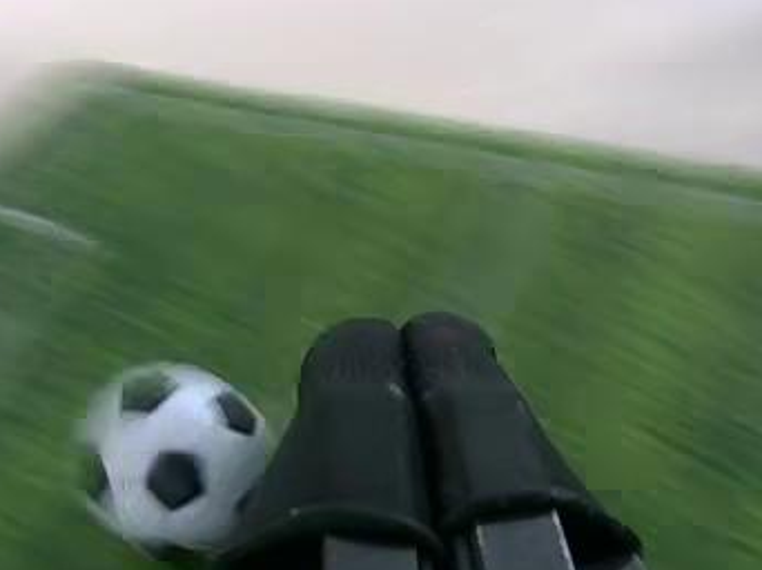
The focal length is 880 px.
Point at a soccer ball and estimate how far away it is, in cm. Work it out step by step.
Position in the image: (177, 457)
Opposite edges: (127, 536), (209, 373)
Size in the image = √((209 - 127)² + (536 - 373)²) = 182 px
Physical size ≈ 2.4 cm
Distance = focal length × physical size / size in the image = 880 × 2.4 / 182 = 11.6 cm
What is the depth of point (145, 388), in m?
0.120
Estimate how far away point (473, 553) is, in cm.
6.3
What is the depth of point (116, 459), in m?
0.114
